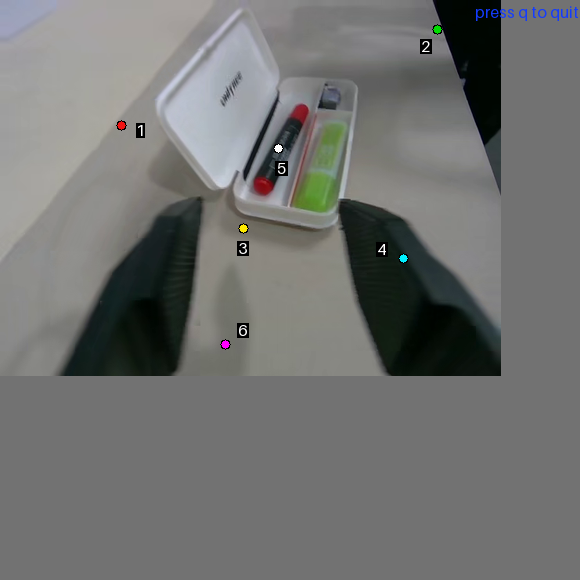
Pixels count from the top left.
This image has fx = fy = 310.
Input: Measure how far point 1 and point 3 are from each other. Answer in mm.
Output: 215 mm
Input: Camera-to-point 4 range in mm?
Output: 66 mm
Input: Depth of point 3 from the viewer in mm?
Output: 252 mm
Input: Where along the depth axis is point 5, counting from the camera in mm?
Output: 271 mm
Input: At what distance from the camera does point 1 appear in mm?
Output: 365 mm
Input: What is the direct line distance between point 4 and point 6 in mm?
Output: 160 mm
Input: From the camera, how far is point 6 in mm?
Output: 194 mm
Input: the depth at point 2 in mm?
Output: 410 mm
